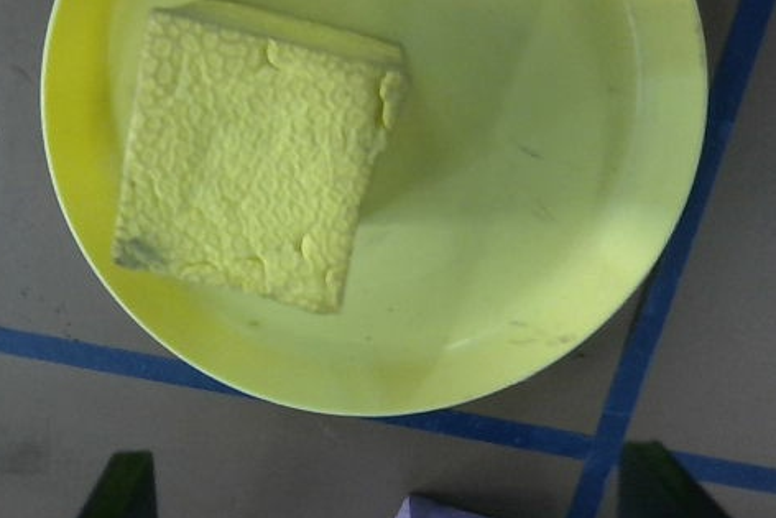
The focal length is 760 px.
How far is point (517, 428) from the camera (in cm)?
26.0
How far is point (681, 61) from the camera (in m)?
0.208
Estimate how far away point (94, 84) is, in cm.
22.5
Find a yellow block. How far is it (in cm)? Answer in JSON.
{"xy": [257, 155], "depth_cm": 17.1}
